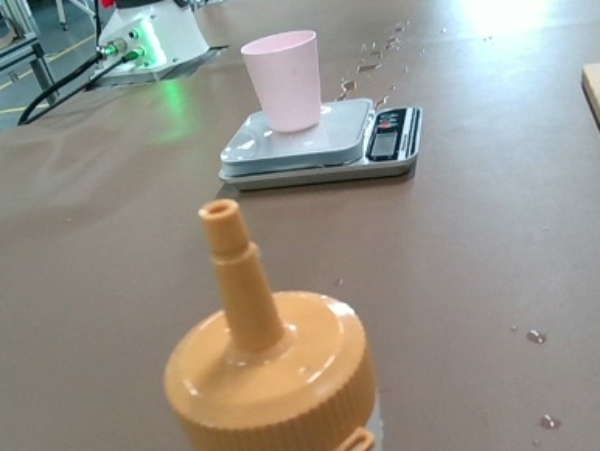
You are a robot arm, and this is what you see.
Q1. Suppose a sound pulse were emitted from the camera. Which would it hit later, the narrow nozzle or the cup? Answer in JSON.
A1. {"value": "the cup"}

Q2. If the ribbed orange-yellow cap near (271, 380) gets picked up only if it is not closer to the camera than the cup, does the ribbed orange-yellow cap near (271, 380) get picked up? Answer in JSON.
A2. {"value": "no"}

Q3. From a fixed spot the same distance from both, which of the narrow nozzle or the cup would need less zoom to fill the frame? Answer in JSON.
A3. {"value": "the cup"}

